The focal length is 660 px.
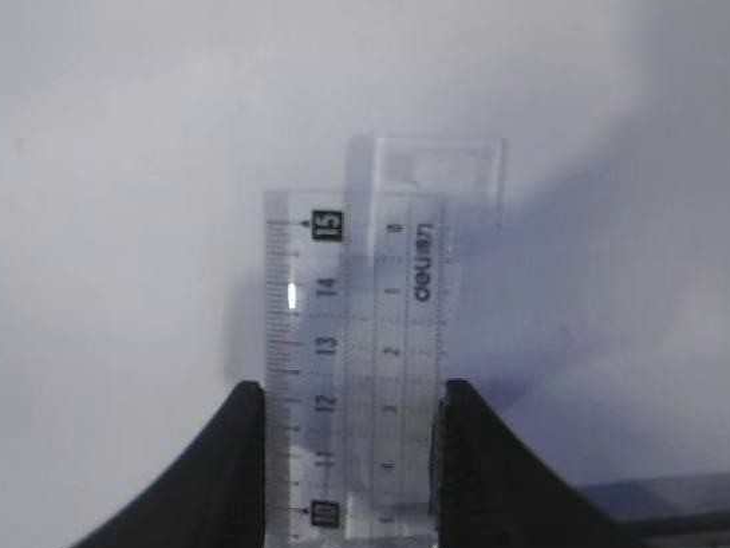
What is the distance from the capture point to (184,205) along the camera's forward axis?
131mm

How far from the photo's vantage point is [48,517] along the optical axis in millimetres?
144

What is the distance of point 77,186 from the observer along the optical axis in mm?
135

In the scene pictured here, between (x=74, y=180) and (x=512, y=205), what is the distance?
8.8cm

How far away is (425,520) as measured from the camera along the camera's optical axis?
113 millimetres

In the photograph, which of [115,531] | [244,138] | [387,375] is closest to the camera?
[115,531]

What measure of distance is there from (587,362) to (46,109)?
0.386ft

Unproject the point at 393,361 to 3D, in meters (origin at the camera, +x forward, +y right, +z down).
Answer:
(0.105, 0.004, 0.014)

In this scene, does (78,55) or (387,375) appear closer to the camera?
(387,375)

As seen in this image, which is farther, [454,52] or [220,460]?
[454,52]

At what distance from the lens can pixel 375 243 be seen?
10.1 cm

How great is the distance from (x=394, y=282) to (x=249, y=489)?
37 millimetres

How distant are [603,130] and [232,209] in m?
0.070

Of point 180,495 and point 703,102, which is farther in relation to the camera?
point 703,102

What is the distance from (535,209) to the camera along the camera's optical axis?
11.9 cm

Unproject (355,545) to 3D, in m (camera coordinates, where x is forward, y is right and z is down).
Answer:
(0.114, -0.002, 0.047)

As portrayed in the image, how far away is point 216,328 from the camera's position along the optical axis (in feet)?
0.434

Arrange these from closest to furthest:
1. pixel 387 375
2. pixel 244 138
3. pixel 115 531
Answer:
pixel 115 531
pixel 387 375
pixel 244 138

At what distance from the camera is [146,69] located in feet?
0.425

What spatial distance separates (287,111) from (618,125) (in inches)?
2.36

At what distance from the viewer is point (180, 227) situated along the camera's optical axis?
0.132m

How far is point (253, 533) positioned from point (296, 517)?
0.017 metres

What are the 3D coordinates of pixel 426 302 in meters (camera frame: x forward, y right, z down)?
(0.103, 0.010, 0.004)
